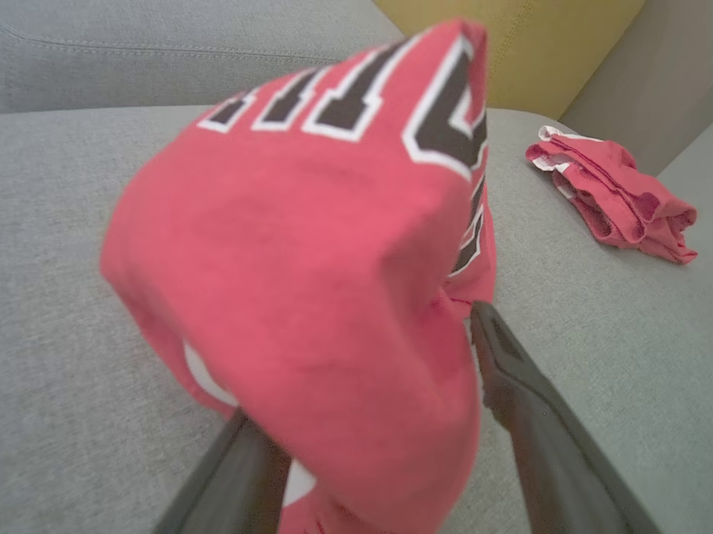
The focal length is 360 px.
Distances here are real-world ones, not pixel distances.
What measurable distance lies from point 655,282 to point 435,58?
0.354m

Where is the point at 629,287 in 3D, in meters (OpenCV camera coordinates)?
(0.234, 0.017, 0.284)

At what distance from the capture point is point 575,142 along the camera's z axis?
1.117 feet

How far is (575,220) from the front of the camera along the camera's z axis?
1.057ft

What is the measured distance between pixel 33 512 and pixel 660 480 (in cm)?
29.8

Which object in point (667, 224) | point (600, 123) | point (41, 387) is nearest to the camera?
point (41, 387)

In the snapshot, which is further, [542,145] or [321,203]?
[542,145]

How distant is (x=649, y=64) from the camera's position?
23.50 inches

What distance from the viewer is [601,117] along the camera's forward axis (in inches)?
26.86

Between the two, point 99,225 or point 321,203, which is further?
point 99,225

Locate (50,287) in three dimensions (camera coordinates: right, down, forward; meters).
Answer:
(-0.130, 0.009, 0.164)

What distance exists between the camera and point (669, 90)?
585 mm

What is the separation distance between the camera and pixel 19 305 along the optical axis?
0.157m

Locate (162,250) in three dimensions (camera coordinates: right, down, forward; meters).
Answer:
(-0.035, -0.003, 0.070)

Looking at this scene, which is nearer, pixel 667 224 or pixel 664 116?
pixel 667 224

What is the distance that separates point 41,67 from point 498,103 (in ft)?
1.954

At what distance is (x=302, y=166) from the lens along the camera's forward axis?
70 millimetres

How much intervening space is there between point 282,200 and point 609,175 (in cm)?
34.6

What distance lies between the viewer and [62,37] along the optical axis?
0.368 meters

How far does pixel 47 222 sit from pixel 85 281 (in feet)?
0.139

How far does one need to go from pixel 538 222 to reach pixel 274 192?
28.8 centimetres

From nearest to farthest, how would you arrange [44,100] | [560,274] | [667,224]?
[560,274] < [667,224] < [44,100]

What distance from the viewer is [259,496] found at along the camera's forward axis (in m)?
0.062
